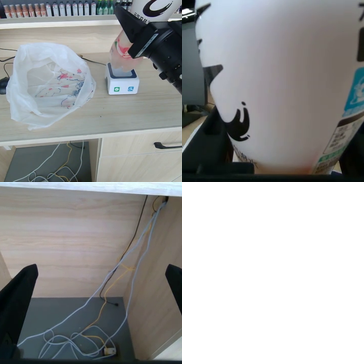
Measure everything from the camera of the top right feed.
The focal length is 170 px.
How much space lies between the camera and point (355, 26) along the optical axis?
4.5 centimetres

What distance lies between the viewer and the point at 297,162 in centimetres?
6.9

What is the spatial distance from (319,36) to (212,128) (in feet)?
0.225

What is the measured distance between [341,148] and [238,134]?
0.146 ft

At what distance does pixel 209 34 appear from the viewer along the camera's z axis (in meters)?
0.052

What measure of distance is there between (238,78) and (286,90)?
16 millimetres

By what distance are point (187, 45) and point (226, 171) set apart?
600 millimetres

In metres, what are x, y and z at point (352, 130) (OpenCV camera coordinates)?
(0.032, 0.016, 0.067)

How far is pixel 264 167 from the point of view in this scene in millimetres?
75

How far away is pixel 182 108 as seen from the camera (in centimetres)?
75.2

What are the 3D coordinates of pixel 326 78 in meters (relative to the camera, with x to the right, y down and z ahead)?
(0.016, -0.004, 0.049)

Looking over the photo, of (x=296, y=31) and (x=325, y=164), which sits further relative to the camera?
(x=325, y=164)

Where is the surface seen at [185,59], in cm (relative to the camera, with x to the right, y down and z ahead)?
(-30.0, -10.7, 56.9)

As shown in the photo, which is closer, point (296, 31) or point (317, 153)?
point (296, 31)

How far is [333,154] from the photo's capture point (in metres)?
0.073

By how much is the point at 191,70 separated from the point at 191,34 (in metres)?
0.122

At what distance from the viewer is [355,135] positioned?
7.9cm

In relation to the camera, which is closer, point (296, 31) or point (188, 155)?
point (296, 31)

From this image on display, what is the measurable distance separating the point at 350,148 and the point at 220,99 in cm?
6.4

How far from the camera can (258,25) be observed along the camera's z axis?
44 mm

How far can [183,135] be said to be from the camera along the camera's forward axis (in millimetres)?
580
